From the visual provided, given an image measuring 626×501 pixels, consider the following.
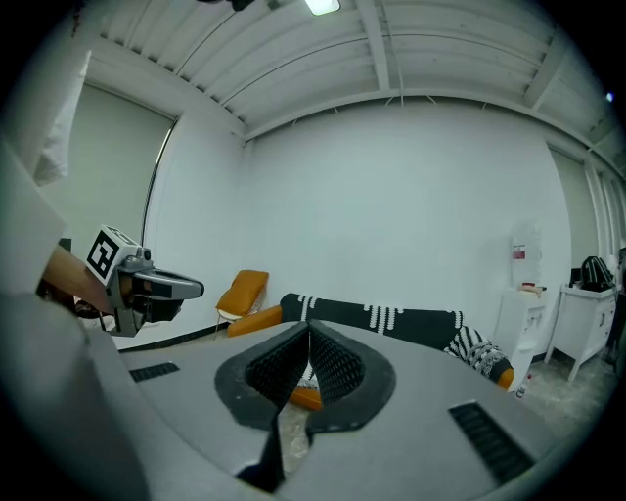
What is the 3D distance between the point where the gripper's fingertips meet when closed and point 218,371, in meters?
0.072

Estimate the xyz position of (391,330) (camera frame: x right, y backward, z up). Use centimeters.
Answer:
(59.9, -94.8, -62.6)

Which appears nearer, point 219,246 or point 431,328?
point 431,328

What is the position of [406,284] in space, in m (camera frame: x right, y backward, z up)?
(0.739, -1.027, -0.292)

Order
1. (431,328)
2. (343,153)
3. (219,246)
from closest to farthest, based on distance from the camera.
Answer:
(431,328)
(343,153)
(219,246)

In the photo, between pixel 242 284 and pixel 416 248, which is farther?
pixel 242 284

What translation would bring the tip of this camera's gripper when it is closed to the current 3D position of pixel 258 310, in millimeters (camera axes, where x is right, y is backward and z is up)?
(-568, -1364, -633)

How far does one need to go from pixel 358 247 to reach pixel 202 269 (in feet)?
5.359

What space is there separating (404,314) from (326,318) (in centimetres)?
62.8

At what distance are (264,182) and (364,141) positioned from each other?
1.269m

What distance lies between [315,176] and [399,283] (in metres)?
1.282

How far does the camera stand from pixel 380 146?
3.892 feet

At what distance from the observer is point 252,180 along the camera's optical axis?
6.160ft

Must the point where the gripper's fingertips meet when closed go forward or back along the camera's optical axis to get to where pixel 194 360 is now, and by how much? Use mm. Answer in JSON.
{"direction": "back", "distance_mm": 64}

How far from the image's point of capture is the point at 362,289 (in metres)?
1.174

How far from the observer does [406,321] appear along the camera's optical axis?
92.8cm

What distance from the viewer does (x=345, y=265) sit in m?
1.254

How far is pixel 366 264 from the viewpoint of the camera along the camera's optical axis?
1.180m

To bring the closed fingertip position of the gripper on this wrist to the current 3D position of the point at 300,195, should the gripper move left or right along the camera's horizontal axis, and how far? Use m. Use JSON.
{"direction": "left", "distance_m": 0.113}

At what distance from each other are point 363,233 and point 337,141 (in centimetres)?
104.5

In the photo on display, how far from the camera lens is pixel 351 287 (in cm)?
121.4

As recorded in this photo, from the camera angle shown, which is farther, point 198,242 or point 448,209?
point 198,242

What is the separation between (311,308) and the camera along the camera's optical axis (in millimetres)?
1261

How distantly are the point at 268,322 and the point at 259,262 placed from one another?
0.735 metres

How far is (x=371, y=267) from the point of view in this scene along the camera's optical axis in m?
1.161

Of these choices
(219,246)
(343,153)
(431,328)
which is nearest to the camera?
(431,328)

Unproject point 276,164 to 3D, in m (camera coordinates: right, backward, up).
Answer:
(-0.456, -1.716, 1.049)
